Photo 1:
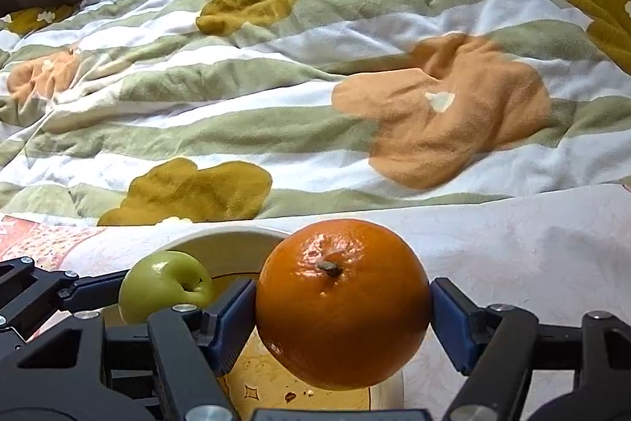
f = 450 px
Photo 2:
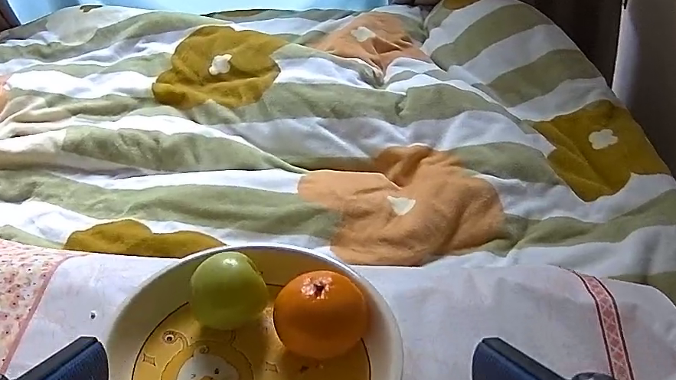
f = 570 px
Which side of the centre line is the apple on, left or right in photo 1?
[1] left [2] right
[1] left
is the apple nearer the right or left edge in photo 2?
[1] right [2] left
[2] left
